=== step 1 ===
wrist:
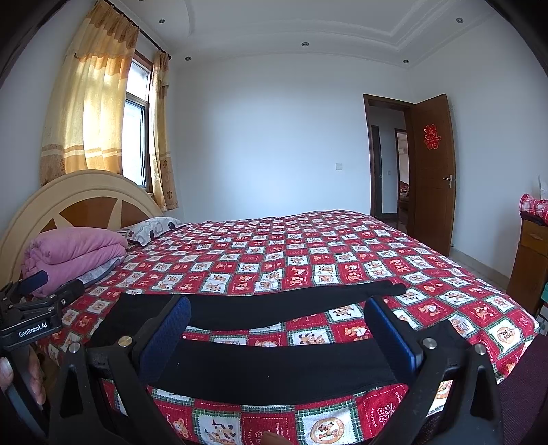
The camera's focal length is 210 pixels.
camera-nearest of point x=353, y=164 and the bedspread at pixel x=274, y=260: the bedspread at pixel x=274, y=260
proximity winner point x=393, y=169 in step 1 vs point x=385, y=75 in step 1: point x=385, y=75 in step 1
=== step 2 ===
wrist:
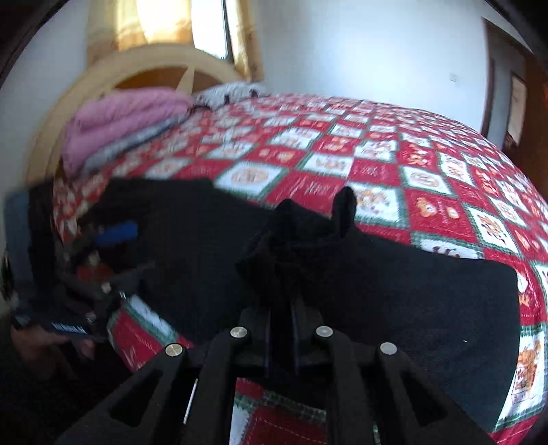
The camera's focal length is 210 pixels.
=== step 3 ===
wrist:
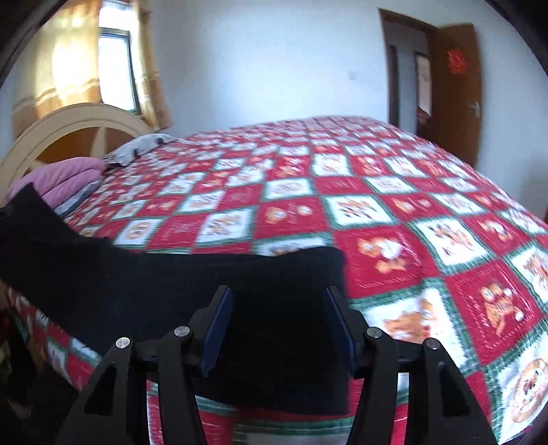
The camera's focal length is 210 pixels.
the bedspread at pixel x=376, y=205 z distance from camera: 1 ft
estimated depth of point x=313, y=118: 4 ft
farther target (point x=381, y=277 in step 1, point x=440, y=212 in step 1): point x=440, y=212 in step 1
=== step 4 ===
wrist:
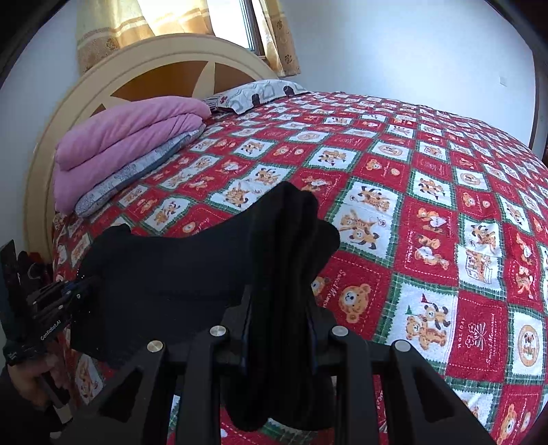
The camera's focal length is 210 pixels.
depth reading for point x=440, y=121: 2 ft
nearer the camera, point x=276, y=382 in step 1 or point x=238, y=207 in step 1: point x=276, y=382 in step 1
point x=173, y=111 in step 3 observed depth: 6 ft
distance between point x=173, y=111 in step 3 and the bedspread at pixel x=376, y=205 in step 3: 9 ft
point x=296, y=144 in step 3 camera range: 2 ft
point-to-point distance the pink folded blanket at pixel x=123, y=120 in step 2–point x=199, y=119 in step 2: 1 ft
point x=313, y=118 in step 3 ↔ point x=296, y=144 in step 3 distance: 3 ft
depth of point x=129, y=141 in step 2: 2 ft
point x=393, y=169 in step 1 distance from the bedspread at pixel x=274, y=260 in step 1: 14 ft
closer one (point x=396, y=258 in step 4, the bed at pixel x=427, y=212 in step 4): point x=396, y=258 in step 4
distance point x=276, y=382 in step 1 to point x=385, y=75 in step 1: 11 ft
